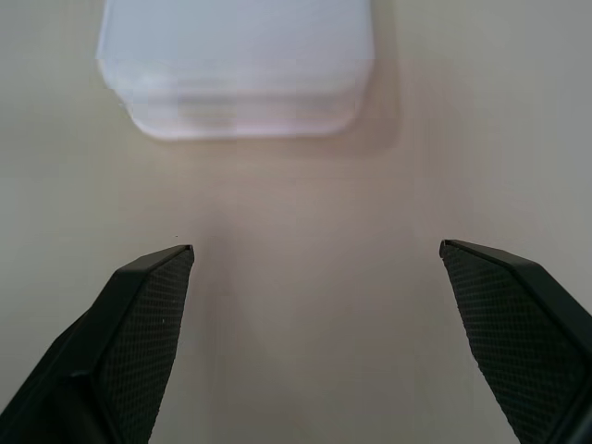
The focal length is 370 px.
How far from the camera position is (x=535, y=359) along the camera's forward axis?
65 mm

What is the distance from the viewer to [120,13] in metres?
0.102

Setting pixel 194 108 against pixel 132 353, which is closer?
pixel 132 353

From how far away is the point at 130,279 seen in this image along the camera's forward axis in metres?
0.069

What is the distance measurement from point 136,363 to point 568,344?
7.3cm

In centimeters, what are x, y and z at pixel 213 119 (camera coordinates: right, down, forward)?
(-2.4, -3.2, 11.3)

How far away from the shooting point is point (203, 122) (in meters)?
0.115

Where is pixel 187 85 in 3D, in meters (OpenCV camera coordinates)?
(-0.028, -0.037, 0.099)

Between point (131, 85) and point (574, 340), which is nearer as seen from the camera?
point (574, 340)

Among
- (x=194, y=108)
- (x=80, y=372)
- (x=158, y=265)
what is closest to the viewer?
(x=80, y=372)

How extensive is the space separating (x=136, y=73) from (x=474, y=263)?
99mm

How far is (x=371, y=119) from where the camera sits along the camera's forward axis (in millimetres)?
129

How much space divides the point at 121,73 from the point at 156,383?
0.261 ft

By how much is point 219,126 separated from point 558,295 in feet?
0.323

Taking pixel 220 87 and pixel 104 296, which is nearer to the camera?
pixel 104 296

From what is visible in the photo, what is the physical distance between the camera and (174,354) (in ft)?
0.285

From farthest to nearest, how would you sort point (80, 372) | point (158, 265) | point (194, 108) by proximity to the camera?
1. point (194, 108)
2. point (158, 265)
3. point (80, 372)

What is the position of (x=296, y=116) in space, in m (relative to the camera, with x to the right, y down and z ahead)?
(0.002, -0.033, 0.114)

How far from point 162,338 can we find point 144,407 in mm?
14

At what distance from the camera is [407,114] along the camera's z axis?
13.0 centimetres

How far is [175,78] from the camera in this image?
9.8cm

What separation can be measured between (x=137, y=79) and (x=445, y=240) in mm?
95

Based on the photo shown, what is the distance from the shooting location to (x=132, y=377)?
0.209 ft
